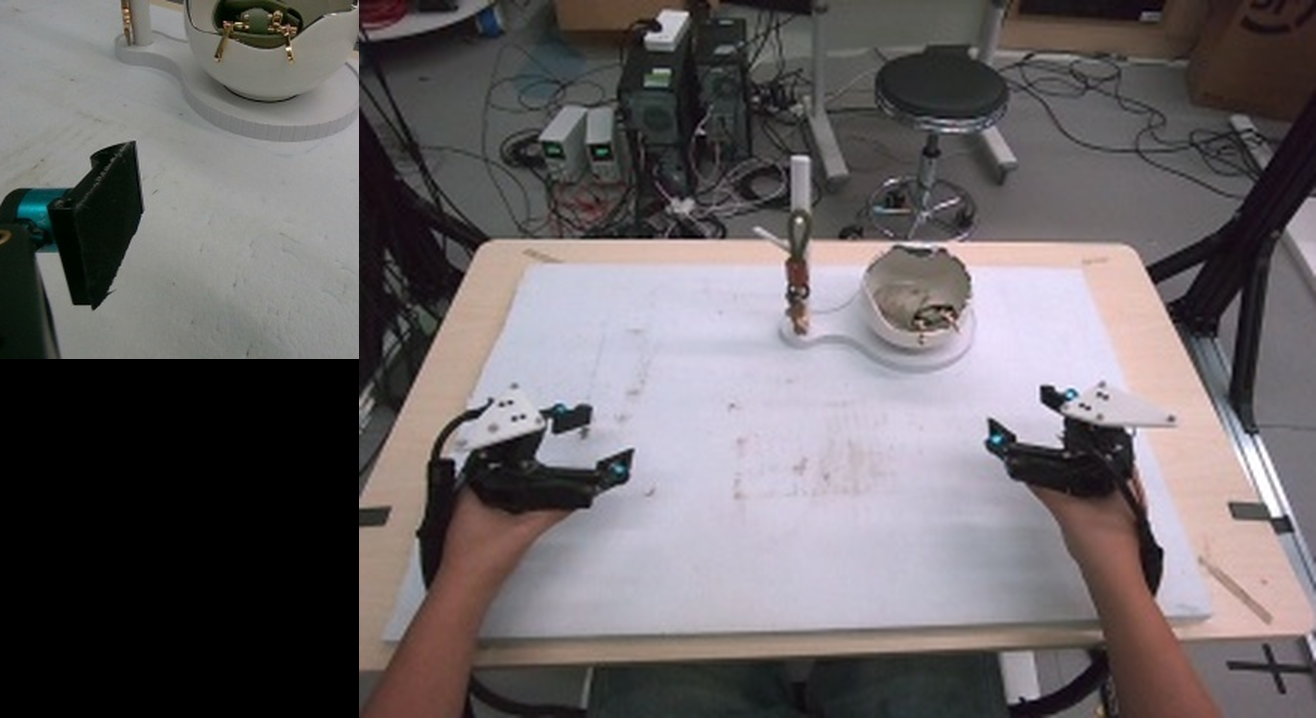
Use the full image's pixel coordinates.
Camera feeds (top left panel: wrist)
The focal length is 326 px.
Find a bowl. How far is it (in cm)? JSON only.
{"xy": [272, 51], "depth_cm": 20.9}
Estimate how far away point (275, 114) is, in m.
0.253
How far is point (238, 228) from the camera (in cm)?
19.0
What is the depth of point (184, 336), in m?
0.146
